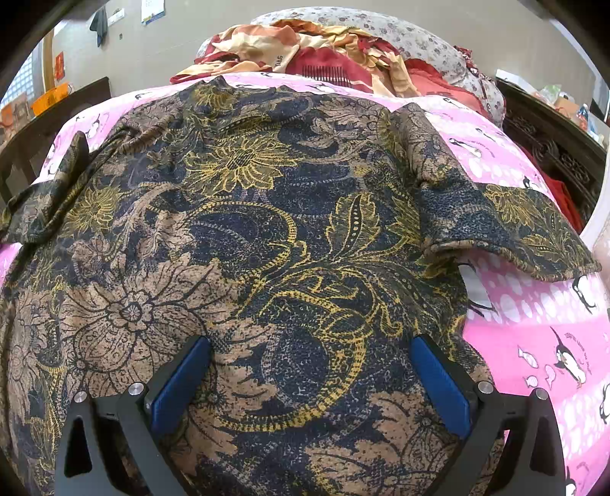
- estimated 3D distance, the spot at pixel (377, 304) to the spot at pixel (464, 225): 5.8 cm
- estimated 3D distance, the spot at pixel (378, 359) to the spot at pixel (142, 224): 16.5 cm
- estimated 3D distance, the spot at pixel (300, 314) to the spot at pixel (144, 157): 22.7 cm
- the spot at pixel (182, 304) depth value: 10.8 cm
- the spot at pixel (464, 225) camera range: 9.3 cm
